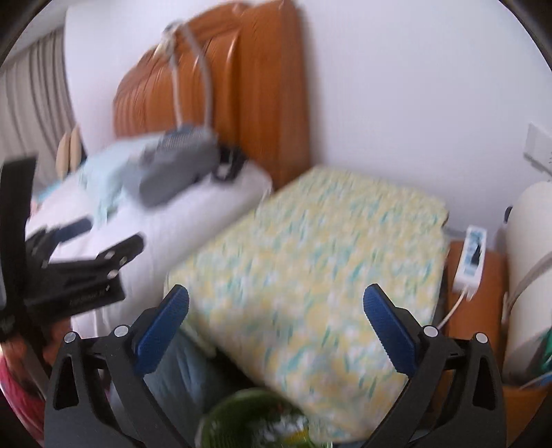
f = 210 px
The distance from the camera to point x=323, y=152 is 61.5cm.
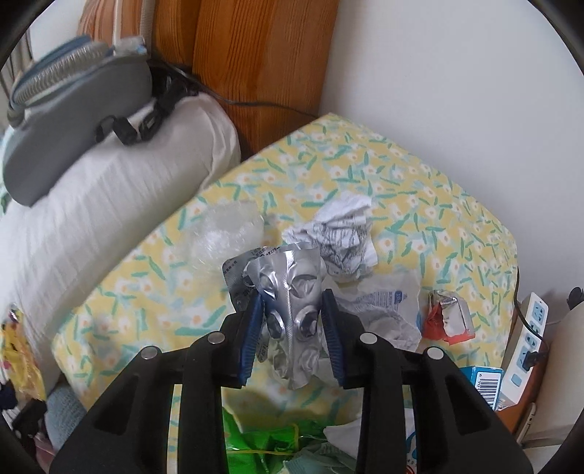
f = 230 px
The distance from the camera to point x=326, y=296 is 10.7cm.
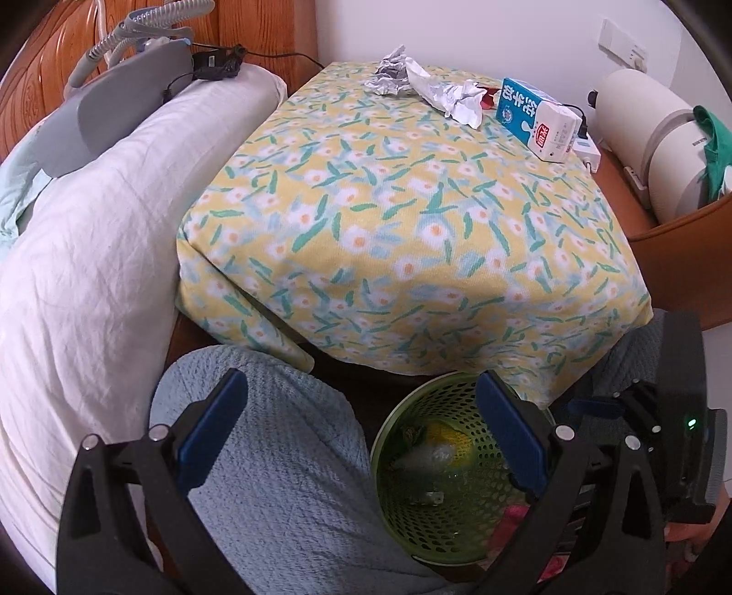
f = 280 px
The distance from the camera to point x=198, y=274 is 18.9cm.
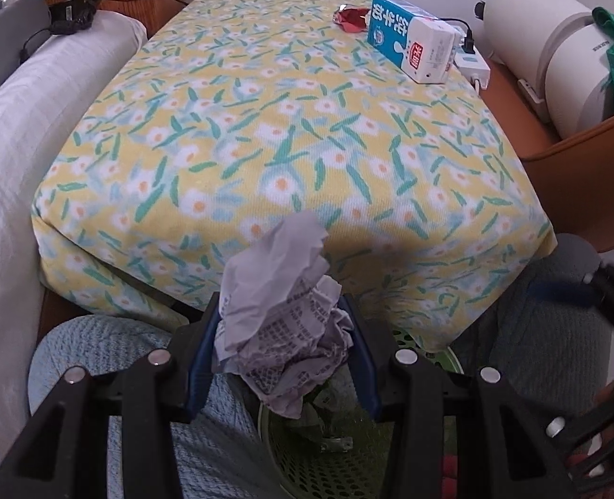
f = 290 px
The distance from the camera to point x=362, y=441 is 47.7cm.
